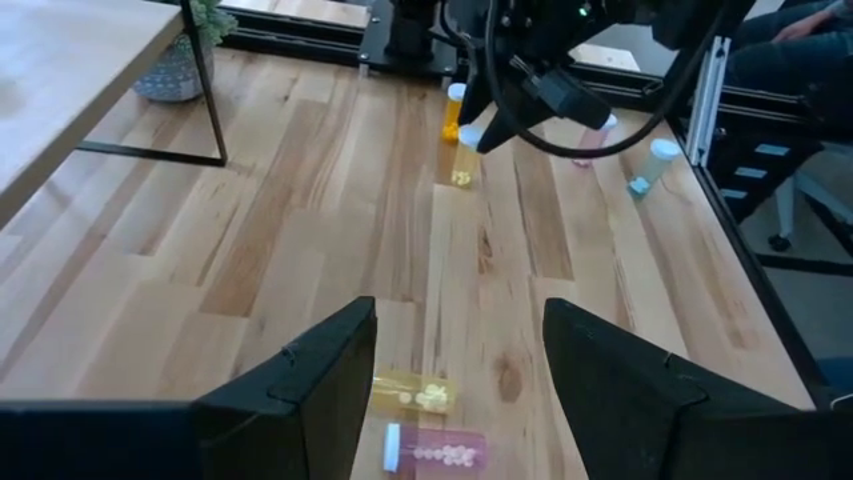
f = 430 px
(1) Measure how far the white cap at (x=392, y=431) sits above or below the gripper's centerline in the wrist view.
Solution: Jog 146 mm down.
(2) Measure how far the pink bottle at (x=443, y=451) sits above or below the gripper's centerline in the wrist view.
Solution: Jog 169 mm down.
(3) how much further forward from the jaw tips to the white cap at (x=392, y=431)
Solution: Approximately 115 mm.
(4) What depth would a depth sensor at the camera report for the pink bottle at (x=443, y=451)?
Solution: I'd estimate 282 mm.
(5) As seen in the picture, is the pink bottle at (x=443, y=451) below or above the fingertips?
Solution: In the picture, the pink bottle at (x=443, y=451) is below the fingertips.
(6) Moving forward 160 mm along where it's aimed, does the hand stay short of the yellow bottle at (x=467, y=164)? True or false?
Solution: true
